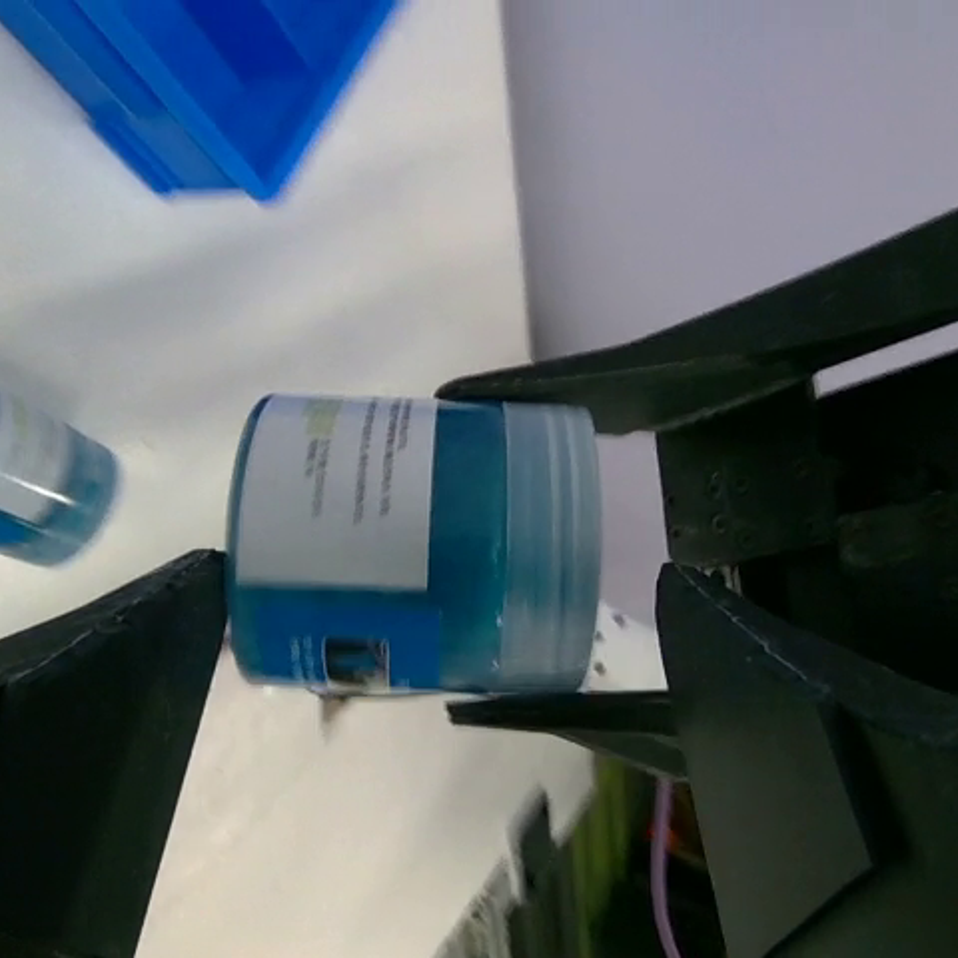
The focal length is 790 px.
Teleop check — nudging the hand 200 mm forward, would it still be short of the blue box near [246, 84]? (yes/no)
yes
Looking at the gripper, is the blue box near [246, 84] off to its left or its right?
left
